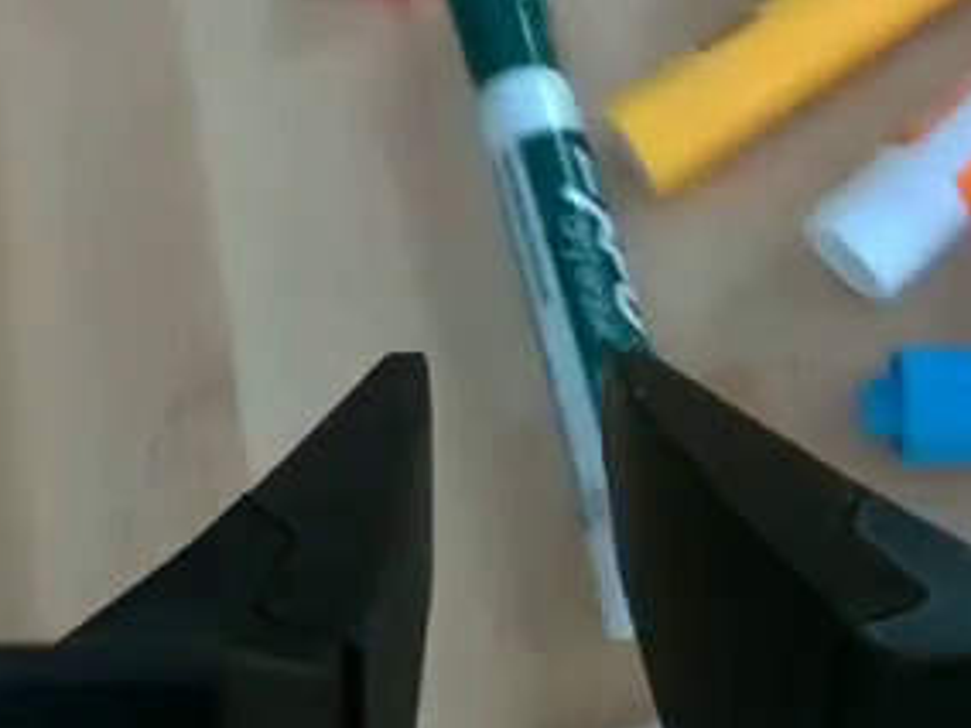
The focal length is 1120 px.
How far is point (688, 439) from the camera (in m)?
0.088
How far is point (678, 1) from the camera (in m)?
0.201
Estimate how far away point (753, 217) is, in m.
0.188
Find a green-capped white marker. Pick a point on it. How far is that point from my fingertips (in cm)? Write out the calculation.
Where the fingertips would meet: pixel (542, 415), depth ≈ 10.9 cm
Green-capped white marker: pixel (562, 230), depth ≈ 17.8 cm
Ahead = object depth − fingertip depth = 17.8 − 10.9 = 6.9 cm
Right of the fingertips ≈ 1.0 cm
Down from the fingertips ≈ -1.8 cm
Total distance = √(ahead² + right² + down²) = √(6.9² + 1.0² + (-1.8)²) = 7.2 cm
